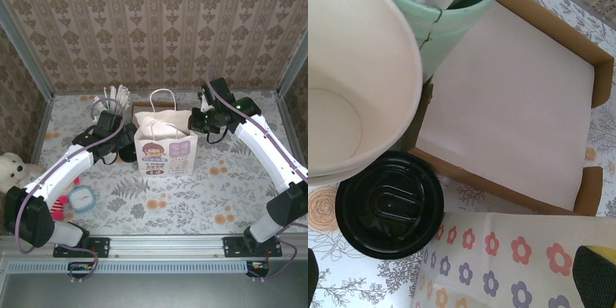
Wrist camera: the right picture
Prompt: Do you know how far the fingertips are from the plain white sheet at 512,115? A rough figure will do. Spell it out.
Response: twenty-one centimetres

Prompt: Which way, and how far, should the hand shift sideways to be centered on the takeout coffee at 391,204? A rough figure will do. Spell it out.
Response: five centimetres to the left

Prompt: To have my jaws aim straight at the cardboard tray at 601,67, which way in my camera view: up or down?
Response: up

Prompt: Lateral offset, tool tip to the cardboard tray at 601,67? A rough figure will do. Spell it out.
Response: twenty centimetres to the right

